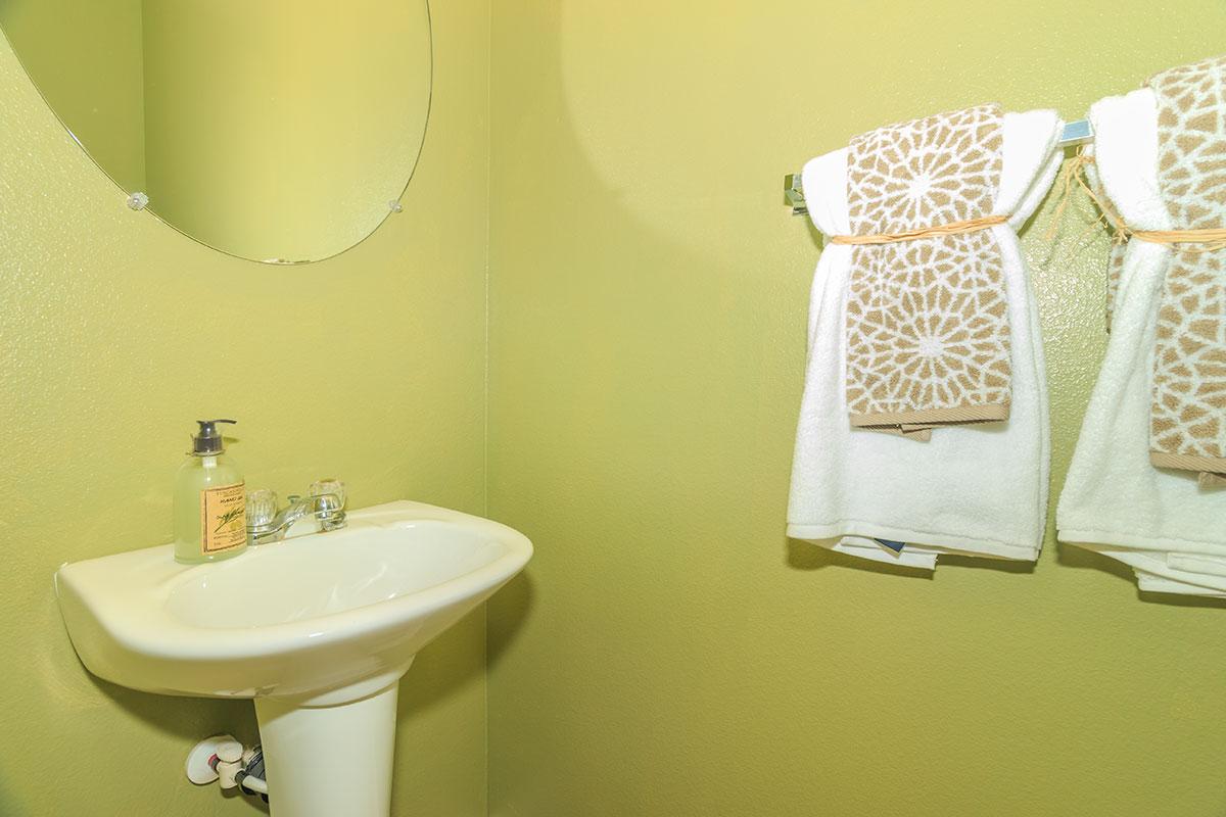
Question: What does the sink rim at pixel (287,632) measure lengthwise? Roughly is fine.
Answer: Approximately 49 cm.

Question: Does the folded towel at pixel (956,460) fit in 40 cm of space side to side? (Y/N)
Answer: Y.

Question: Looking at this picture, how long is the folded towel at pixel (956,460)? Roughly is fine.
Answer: Approximately 57 cm.

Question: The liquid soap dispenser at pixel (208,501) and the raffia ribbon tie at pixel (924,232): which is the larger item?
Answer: The raffia ribbon tie.

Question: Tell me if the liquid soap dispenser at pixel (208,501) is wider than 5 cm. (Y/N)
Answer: Y.

